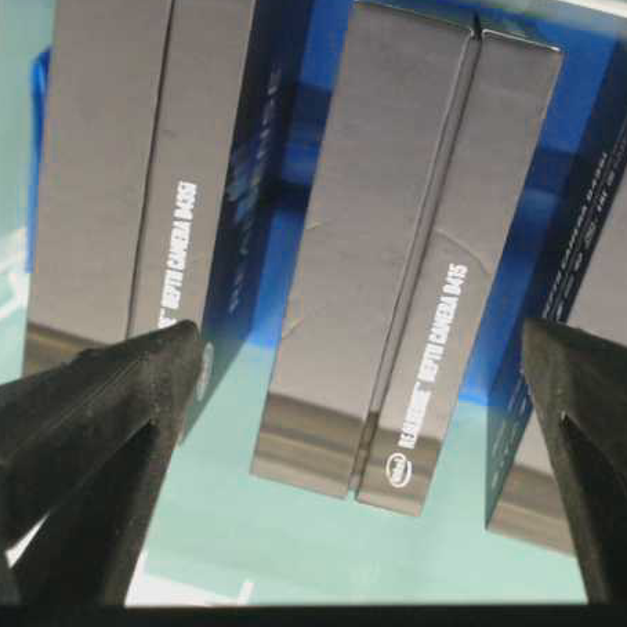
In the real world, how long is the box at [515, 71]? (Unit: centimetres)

14.1

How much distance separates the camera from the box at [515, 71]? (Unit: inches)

8.7

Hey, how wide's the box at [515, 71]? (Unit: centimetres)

1.9

